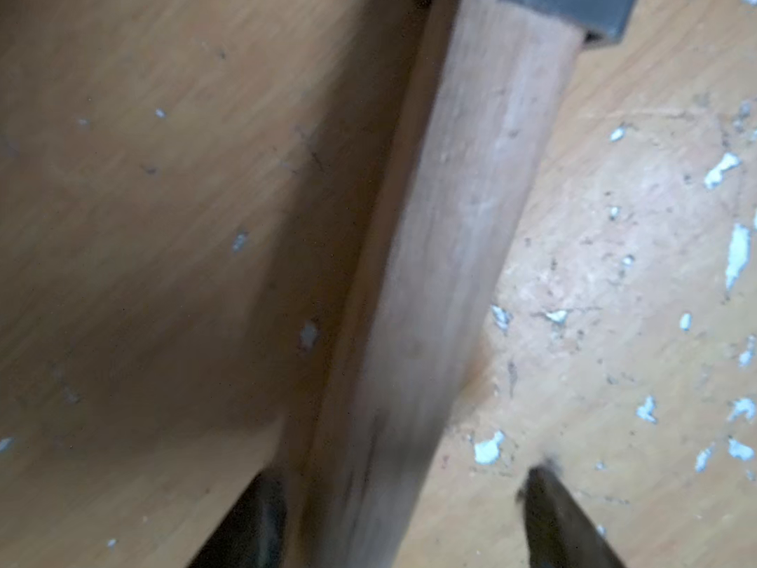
How far does the camera sit from the handle (cm)? Roughly is fine. Answer in JSON.
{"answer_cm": 7}
In end-effector terms, how much left/right and up/down until the tool tip points at the handle (cm)? Roughly is fine. Answer in JSON. Use signs: + is right and down.
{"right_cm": 2, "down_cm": -7}
